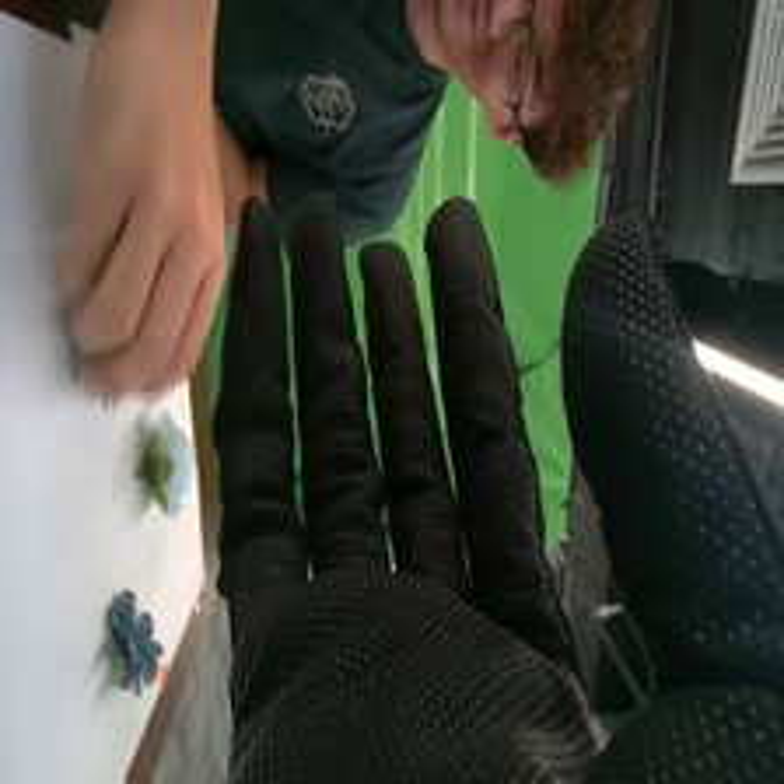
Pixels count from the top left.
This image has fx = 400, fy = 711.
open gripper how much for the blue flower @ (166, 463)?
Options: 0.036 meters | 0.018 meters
0.036 meters

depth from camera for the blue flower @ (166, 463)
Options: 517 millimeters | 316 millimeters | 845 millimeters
316 millimeters

